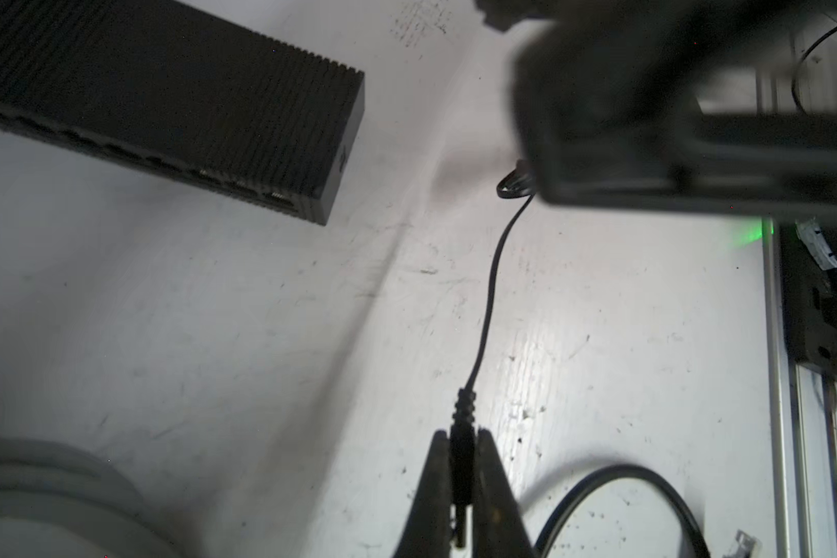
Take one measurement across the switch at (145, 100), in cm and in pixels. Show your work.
Physical span ≈ 6.9 cm
Opposite edges: (126, 165), (175, 0)
Span in pixels = sqrt((175 - 126)^2 + (165 - 0)^2) = 172 px
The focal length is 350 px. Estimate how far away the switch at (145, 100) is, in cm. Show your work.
Depth = focal length * physical span / span in pixels = 350 * 6.9 / 172 = 14.0 cm
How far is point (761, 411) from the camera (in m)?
0.21
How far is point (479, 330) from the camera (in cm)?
17.3
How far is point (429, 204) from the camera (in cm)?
18.5
